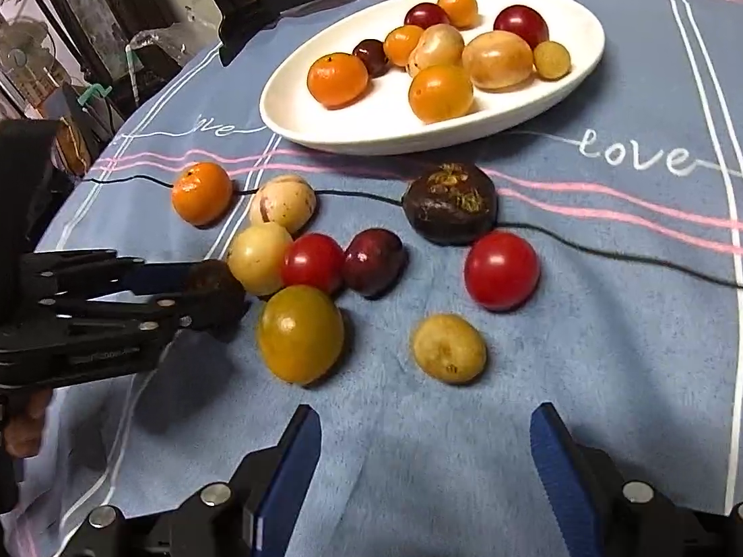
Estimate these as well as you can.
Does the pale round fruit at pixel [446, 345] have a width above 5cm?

no

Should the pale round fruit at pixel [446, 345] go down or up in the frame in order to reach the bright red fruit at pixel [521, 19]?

up

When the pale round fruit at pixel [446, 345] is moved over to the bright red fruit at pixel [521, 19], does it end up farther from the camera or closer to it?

farther

